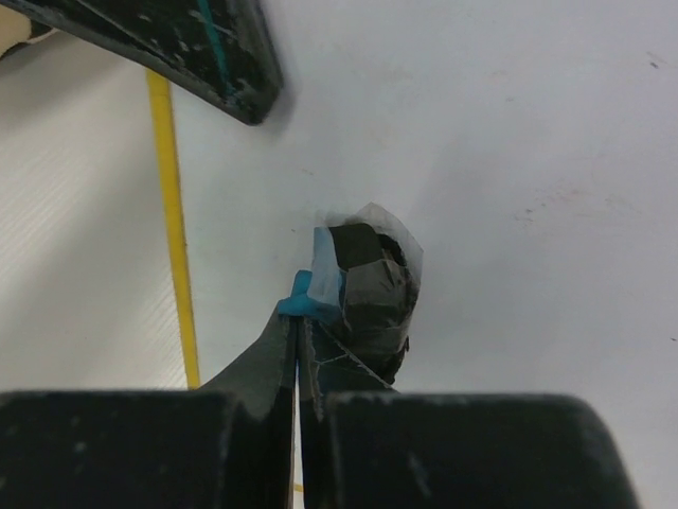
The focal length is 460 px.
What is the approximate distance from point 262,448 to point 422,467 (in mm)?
21

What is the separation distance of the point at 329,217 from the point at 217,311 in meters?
0.060

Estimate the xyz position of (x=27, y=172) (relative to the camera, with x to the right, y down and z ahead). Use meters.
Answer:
(-0.207, -0.054, 0.285)

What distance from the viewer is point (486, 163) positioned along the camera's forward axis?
0.378 feet

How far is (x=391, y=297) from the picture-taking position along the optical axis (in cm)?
12.2

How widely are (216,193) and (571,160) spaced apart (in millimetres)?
92

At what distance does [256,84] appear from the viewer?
0.096m

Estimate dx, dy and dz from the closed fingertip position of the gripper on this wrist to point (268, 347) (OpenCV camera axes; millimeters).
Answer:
(-2, 3, -49)

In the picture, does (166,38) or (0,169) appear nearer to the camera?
(166,38)

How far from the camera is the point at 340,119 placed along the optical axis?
4.25 inches

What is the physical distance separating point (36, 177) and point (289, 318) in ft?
0.841

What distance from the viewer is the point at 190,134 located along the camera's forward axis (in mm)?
116

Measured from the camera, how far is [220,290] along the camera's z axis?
157 millimetres

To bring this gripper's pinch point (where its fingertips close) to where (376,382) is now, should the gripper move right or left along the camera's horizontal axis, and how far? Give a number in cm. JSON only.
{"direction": "right", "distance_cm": 2.1}

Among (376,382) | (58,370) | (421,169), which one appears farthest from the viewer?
(58,370)

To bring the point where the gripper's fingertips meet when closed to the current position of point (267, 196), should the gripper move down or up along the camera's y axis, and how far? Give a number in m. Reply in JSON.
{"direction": "up", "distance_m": 0.034}

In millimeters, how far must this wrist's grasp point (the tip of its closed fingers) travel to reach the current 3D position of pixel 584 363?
96

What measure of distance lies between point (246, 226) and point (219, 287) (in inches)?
1.17

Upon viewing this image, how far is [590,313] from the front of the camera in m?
0.141

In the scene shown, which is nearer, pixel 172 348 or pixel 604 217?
pixel 604 217

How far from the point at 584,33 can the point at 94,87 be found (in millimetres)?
307

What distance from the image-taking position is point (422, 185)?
12.2 centimetres

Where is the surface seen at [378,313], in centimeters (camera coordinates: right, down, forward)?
(1.0, 1.6, 12.2)

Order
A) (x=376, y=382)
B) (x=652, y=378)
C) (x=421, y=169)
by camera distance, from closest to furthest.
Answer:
1. (x=376, y=382)
2. (x=421, y=169)
3. (x=652, y=378)

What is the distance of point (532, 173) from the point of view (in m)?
0.115

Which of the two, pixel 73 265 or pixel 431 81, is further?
pixel 73 265

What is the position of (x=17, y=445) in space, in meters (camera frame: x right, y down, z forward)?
(-0.023, 0.014, 0.031)
